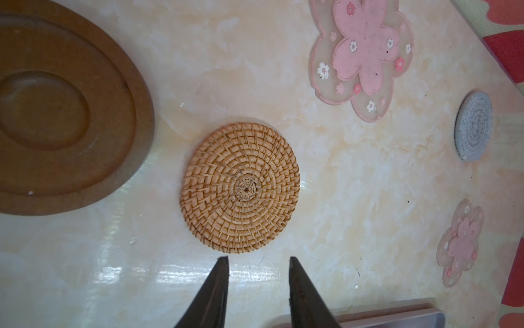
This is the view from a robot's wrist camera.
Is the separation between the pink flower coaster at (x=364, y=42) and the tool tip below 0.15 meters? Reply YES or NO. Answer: NO
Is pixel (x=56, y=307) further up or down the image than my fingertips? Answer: In the image, pixel (x=56, y=307) appears further down.
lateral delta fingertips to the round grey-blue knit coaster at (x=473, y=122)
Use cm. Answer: It comes to 34.5 centimeters to the right.
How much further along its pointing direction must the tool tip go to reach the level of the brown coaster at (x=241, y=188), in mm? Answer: The brown coaster at (x=241, y=188) is 69 millimeters ahead.
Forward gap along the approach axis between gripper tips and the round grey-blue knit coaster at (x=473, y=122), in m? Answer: Something like 0.218 meters.
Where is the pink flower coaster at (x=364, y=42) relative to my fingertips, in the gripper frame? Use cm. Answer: Move the gripper 11.6 centimeters to the right, 10.5 centimeters up and 16.2 centimeters forward.
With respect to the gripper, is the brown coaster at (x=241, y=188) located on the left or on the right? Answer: The brown coaster at (x=241, y=188)? left.
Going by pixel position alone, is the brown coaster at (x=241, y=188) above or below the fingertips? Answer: In the picture, the brown coaster at (x=241, y=188) is above the fingertips.
